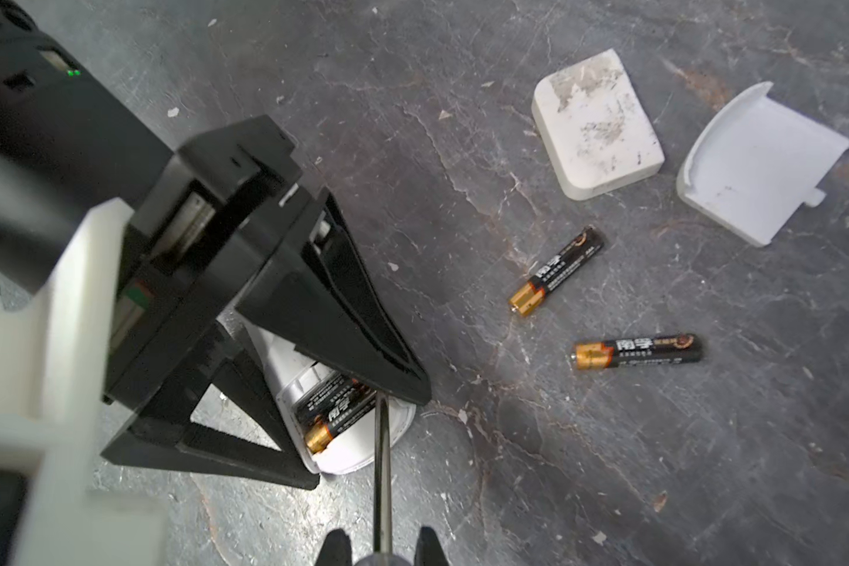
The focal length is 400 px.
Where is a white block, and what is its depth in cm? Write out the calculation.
Pixel: (594, 126)
Edges: (567, 67), (619, 187)
Size in pixels = √((619 − 567)² + (187 − 67)²) = 131 px
Real size ≈ 5.6 cm
Distance = focal length × real size ÷ size in pixels = 400 × 5.6 ÷ 131 = 17.1 cm
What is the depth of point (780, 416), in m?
0.142
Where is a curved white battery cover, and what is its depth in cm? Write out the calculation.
Pixel: (763, 155)
Edges: (720, 223), (799, 114)
Size in pixels = √((799 − 720)² + (223 − 114)²) = 135 px
Real size ≈ 5.1 cm
Distance = focal length × real size ÷ size in pixels = 400 × 5.1 ÷ 135 = 15.1 cm
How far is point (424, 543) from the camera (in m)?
0.081
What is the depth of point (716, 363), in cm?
15.0
